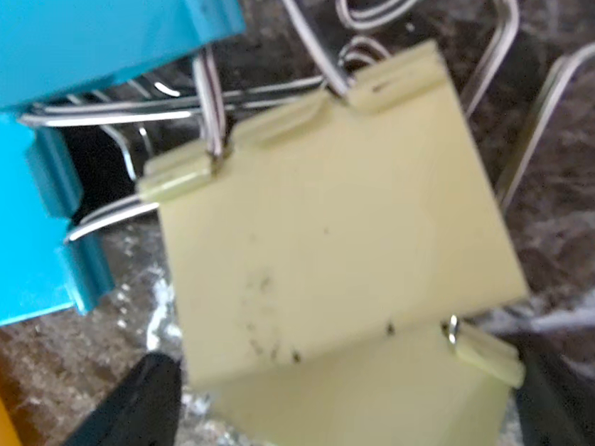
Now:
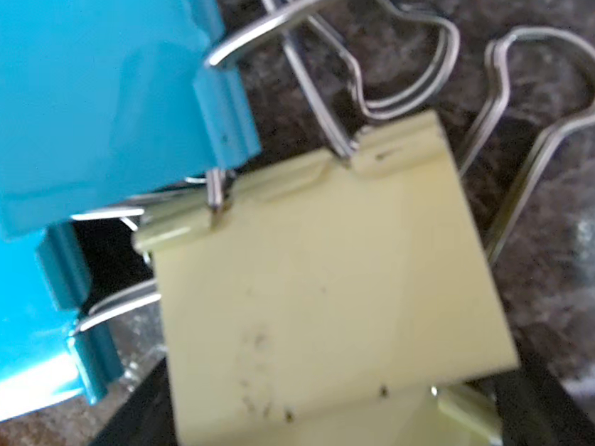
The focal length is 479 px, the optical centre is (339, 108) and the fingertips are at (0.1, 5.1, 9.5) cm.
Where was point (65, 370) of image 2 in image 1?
[57, 284]
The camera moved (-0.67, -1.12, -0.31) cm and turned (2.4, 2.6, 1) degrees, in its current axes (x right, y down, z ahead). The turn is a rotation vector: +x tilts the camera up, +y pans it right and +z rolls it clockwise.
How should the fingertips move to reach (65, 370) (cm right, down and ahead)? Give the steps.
Match in image 1: (57, 284)
Lens distortion: small, but non-square pixels can throw off triangulation
Depth ≈ 9.3 cm
Right of the camera ≈ -5.3 cm
Down from the camera ≈ 4.7 cm
Offset = (right, down, depth) − fingertips = (-5.3, 4.7, 9.3) − (0.1, 5.1, 9.5) = (-5.4, -0.4, -0.2) cm
Would closing now pinch that exact spot? no
